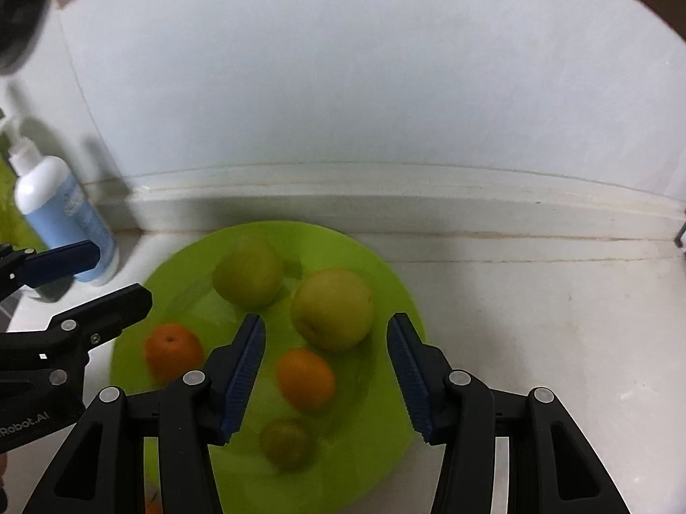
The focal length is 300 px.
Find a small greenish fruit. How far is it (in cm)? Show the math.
Pixel: (249, 276)
Opposite edges: (228, 254), (274, 296)
Span in the image = √((274 − 228)² + (296 − 254)²) = 62 px
True span ≈ 4.2 cm
Depth = focal length × true span / span in the image = 300 × 4.2 / 62 = 20.3 cm
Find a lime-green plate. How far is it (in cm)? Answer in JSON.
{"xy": [364, 428], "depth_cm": 14.3}
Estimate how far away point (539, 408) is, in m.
0.050
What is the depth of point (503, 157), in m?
0.203
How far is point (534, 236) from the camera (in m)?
0.238
